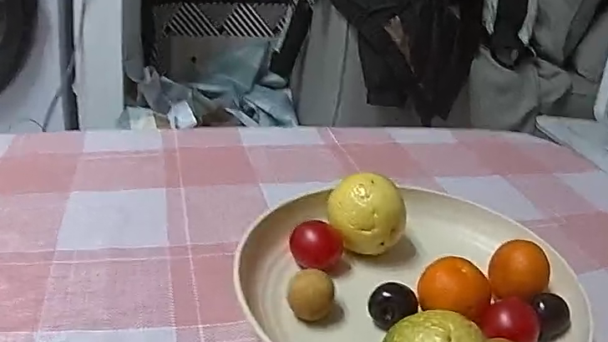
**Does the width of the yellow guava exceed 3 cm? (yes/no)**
Yes

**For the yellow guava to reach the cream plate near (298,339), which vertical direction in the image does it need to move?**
Down

